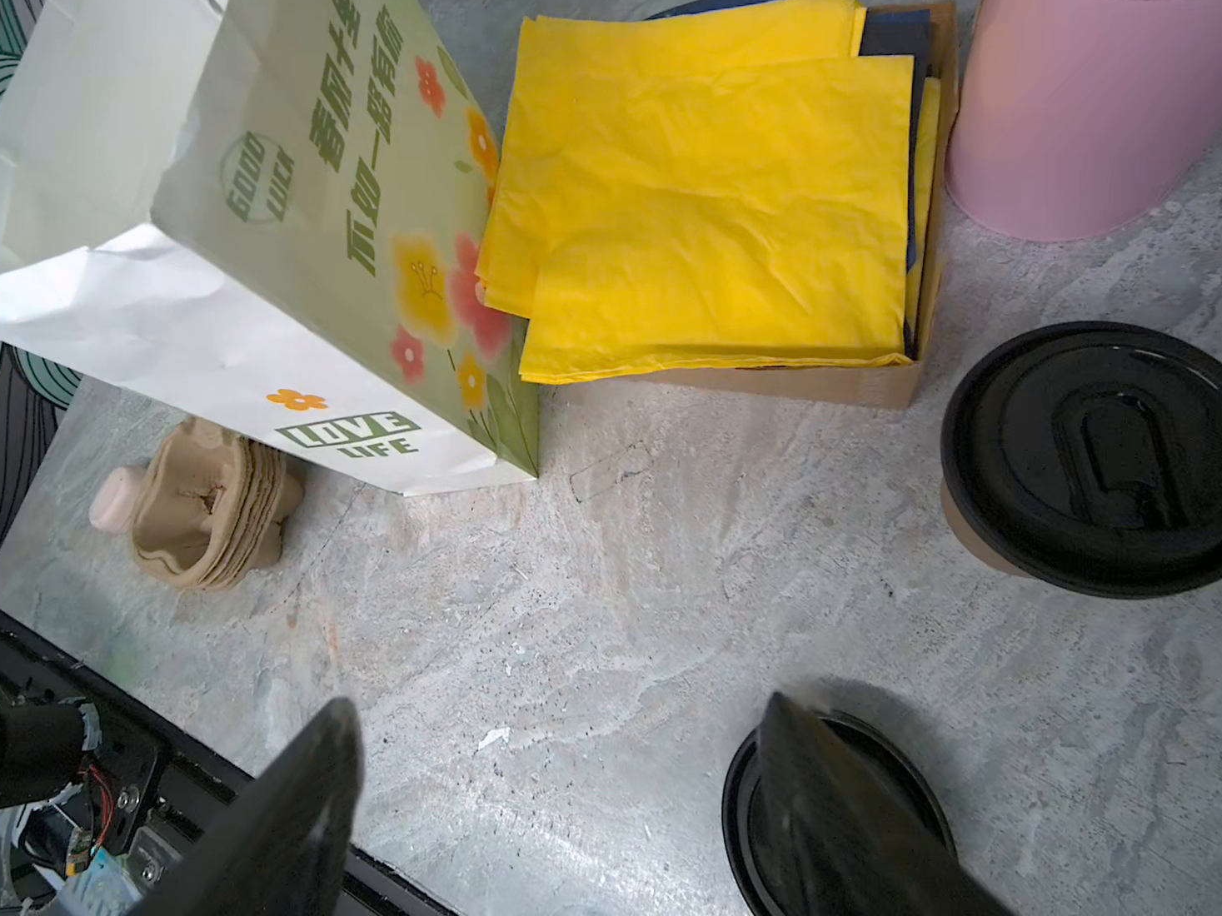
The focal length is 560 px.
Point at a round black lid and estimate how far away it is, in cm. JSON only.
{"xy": [1114, 466], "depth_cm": 17.9}
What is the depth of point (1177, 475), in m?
0.172
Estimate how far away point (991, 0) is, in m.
0.249
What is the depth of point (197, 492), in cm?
43.8
